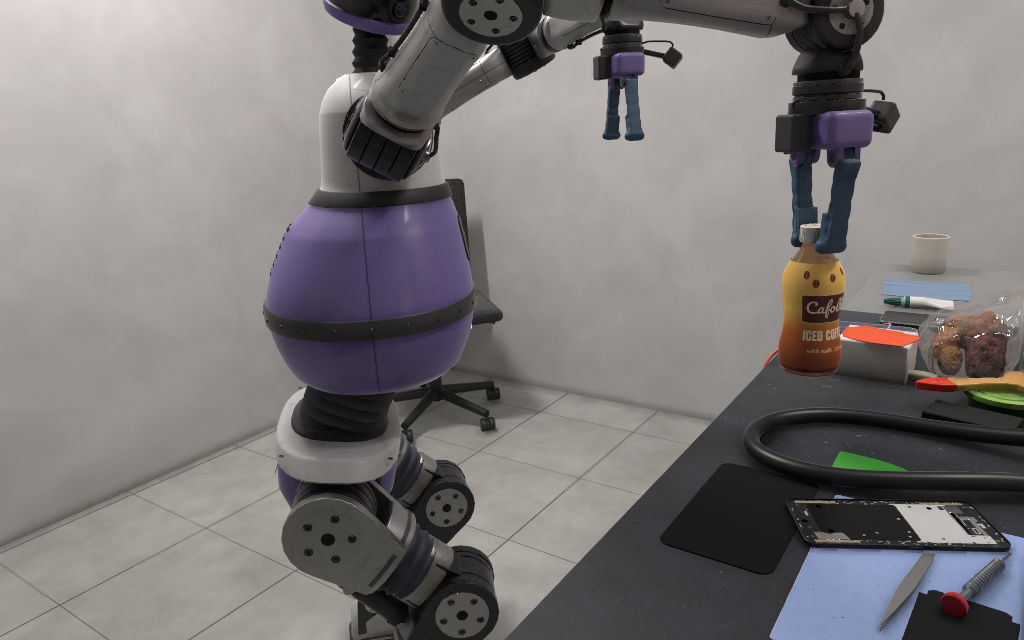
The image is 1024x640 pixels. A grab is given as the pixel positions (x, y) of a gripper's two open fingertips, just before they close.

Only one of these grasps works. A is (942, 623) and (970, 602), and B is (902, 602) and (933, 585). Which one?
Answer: A

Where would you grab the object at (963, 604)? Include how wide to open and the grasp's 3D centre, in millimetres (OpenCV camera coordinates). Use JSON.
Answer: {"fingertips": [[916, 596], [993, 627]], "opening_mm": 48, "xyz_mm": [312, 206, 503]}

